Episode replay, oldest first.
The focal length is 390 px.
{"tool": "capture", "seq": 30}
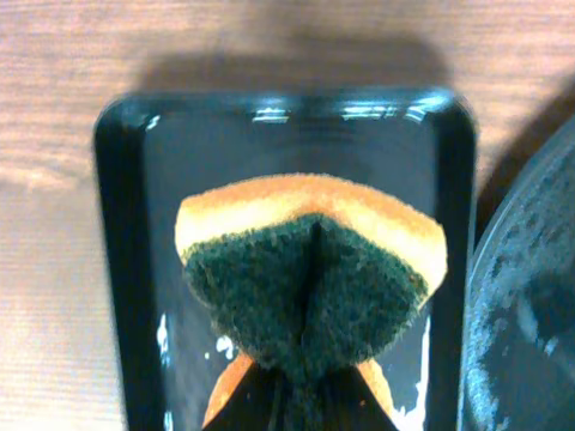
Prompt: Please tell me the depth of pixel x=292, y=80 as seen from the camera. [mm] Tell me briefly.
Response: I'd estimate 222 mm.

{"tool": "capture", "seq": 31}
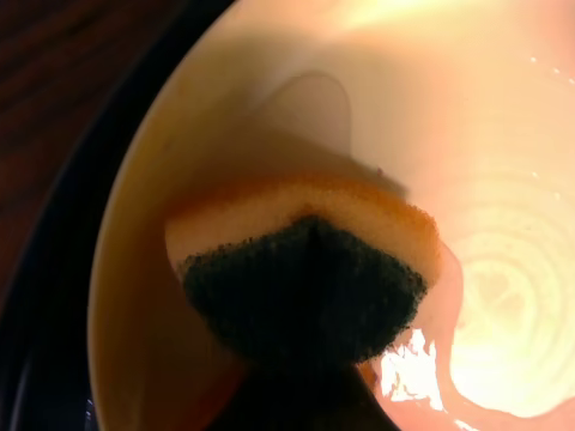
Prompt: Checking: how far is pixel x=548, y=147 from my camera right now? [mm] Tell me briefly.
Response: 100 mm.

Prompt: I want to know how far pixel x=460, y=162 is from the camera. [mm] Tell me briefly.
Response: It's roughly 99 mm from the lens.

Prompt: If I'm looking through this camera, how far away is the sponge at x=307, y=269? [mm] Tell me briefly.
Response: Its depth is about 76 mm.

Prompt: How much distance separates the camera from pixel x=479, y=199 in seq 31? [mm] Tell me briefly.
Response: I'd say 101 mm.

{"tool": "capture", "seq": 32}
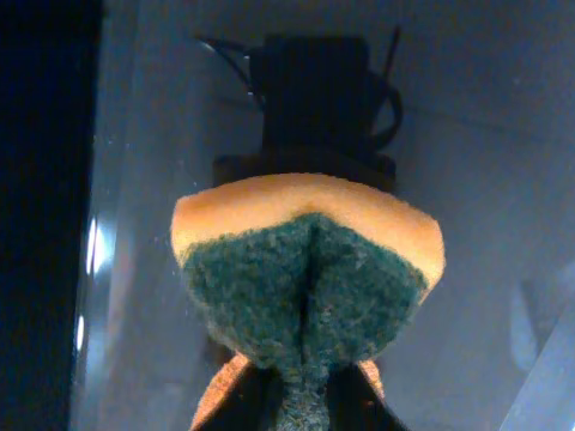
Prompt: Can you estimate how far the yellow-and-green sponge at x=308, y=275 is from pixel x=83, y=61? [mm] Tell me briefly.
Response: Looks like 74 mm.

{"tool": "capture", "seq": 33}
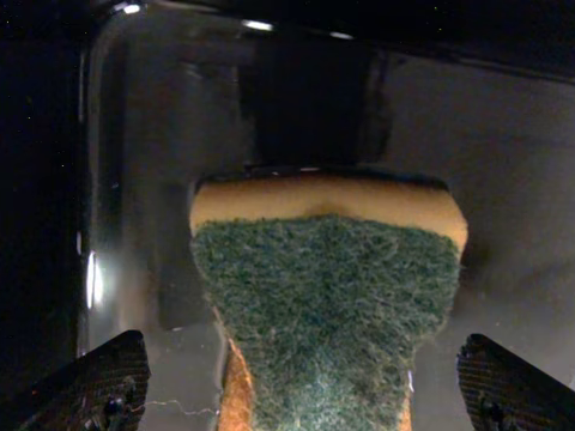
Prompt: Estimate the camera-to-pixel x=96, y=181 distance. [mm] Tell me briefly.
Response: It's roughly 97 mm from the lens.

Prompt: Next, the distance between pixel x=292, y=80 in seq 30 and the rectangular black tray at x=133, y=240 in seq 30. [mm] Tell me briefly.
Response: Roughly 128 mm.

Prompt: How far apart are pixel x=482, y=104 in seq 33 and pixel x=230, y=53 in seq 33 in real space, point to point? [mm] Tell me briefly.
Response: About 60 mm, straight-line.

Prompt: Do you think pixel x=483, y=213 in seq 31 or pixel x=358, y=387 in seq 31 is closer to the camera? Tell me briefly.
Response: Pixel x=358, y=387 in seq 31, I think.

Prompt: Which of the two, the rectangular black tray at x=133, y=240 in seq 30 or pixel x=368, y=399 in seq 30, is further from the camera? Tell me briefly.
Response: The rectangular black tray at x=133, y=240 in seq 30 is more distant.

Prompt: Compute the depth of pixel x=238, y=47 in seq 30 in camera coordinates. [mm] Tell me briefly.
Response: Approximately 221 mm.

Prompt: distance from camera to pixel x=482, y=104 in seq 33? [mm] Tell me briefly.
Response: Around 90 mm.

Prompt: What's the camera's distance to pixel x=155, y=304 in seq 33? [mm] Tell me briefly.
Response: Roughly 107 mm from the viewpoint.

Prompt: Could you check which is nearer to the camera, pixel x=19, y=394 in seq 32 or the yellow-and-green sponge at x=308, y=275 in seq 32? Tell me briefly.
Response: The nearer one is the yellow-and-green sponge at x=308, y=275 in seq 32.

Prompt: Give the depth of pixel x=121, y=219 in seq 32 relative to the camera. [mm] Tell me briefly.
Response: Roughly 112 mm.

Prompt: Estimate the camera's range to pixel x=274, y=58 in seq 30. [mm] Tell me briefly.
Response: 220 mm from the camera.

